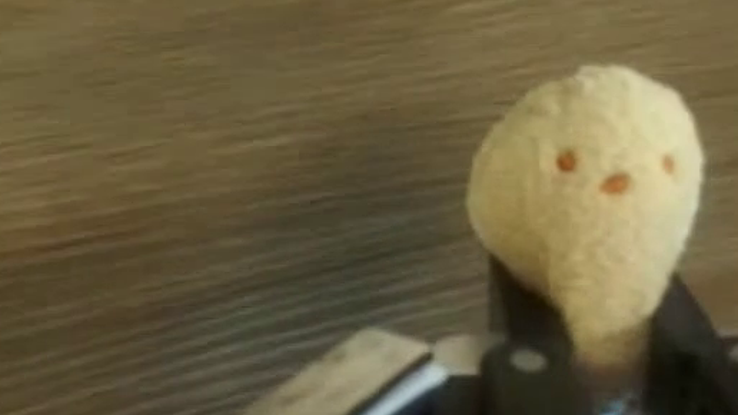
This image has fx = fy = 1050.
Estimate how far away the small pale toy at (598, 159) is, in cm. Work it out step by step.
True size: about 3.4 cm
Edges: (541, 295), (636, 72)
Apparent size = sqrt((636 - 541)^2 + (295 - 72)^2) = 242 px
Distance = focal length * true size / apparent size = 1050 * 3.4 / 242 = 14.8 cm
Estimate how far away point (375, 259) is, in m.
0.23
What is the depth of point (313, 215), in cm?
22.2
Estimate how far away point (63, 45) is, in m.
0.19
